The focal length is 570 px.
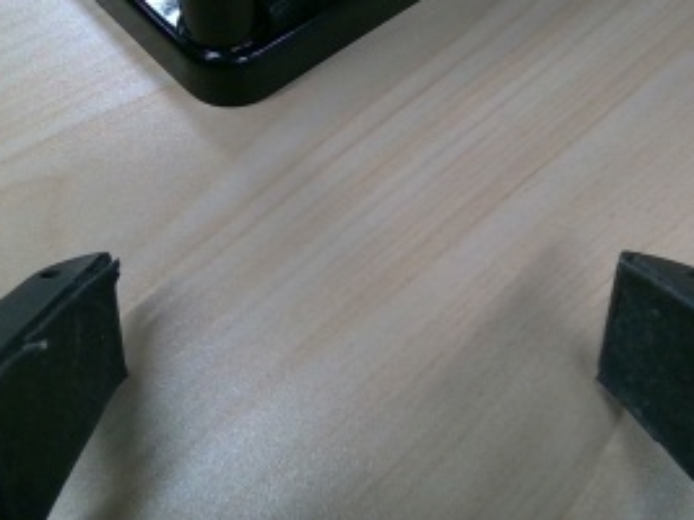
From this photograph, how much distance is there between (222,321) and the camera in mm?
104

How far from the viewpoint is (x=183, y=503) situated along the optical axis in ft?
0.297

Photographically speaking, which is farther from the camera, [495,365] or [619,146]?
[619,146]

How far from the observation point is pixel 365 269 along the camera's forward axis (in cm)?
11.1

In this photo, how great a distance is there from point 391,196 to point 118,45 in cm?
7.7

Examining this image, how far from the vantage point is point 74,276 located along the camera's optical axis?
0.248 feet

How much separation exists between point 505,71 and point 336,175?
5.0 centimetres

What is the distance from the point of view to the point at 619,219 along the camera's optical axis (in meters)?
0.119

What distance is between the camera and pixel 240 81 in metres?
0.121

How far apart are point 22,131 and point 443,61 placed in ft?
0.323

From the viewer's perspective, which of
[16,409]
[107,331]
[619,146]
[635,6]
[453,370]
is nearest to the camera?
[16,409]

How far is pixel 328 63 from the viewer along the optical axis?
0.133 metres

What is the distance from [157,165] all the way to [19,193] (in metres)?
0.029

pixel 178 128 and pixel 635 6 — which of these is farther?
pixel 635 6

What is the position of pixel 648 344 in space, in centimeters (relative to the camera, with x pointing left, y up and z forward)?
(-4.2, -1.2, 8.2)

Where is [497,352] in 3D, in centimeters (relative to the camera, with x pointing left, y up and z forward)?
(-2.7, -1.7, 10.5)

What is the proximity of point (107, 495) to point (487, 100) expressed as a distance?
4.39 inches

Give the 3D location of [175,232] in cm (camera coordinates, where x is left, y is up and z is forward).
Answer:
(3.5, 0.6, 11.1)

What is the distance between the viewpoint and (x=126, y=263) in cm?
10.8

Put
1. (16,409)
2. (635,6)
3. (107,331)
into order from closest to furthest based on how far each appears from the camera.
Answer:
(16,409) < (107,331) < (635,6)

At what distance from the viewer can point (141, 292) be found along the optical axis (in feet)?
0.346

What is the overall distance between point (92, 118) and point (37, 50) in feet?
0.087
